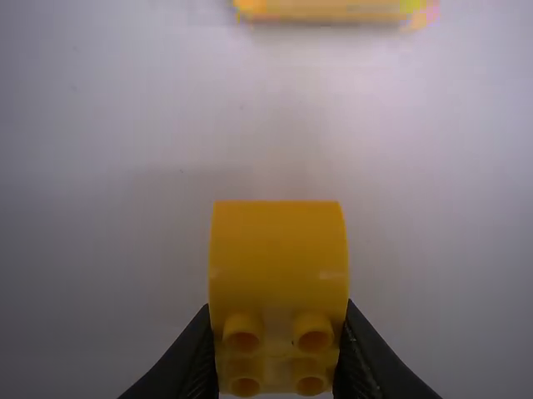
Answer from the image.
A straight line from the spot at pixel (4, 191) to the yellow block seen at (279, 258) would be 10.9 cm long.
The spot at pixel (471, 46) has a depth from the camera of 9.7 cm.
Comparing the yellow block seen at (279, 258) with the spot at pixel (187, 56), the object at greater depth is the spot at pixel (187, 56).
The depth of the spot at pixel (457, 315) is 12.6 cm.
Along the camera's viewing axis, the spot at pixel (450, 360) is 13.2 cm out.
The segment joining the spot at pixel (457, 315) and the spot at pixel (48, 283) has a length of 16.3 cm.
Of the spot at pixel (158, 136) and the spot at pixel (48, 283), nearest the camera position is the spot at pixel (158, 136).
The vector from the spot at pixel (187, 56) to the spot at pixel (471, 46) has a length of 8.7 cm.
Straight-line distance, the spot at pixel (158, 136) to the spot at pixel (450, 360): 14.4 cm.
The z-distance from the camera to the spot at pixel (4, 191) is 11.7 cm.
